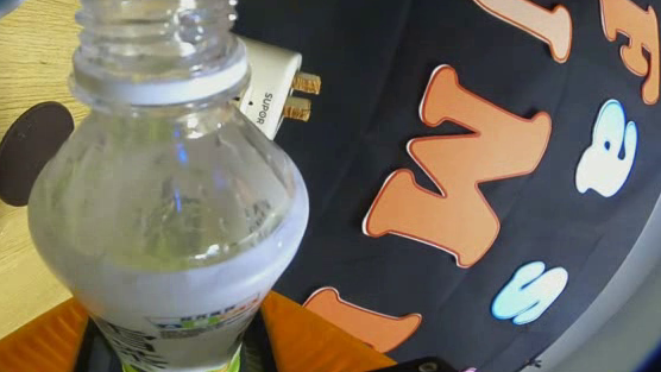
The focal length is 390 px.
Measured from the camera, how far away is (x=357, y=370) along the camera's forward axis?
102 millimetres

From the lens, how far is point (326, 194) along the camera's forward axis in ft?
2.26

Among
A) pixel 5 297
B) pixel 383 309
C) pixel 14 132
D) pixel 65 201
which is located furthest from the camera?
pixel 383 309

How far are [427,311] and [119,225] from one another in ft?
2.65

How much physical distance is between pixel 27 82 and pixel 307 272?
0.61 meters

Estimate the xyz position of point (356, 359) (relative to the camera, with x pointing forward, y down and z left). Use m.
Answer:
(0.107, 0.059, -0.013)

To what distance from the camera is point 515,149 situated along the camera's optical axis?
685 millimetres

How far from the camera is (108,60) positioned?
5.7 centimetres

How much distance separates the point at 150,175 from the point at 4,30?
0.23 m

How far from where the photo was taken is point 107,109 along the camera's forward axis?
6.2cm

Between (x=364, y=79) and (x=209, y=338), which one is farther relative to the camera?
(x=364, y=79)

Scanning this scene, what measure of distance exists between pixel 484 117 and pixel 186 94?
690mm

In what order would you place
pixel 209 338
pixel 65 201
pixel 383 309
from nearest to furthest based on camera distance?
pixel 65 201, pixel 209 338, pixel 383 309

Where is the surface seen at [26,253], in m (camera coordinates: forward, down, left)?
(0.305, 0.095, 0.296)

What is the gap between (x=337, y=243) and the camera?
713 mm

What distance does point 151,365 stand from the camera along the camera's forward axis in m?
0.10

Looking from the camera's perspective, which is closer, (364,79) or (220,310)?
(220,310)

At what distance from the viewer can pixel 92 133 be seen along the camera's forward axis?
6.7 centimetres

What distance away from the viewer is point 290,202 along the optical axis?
87 millimetres

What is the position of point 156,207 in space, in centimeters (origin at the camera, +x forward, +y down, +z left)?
(6.8, 0.5, 3.2)

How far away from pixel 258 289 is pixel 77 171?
0.05 meters

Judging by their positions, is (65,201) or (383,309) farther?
(383,309)

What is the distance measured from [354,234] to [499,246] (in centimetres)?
31.8
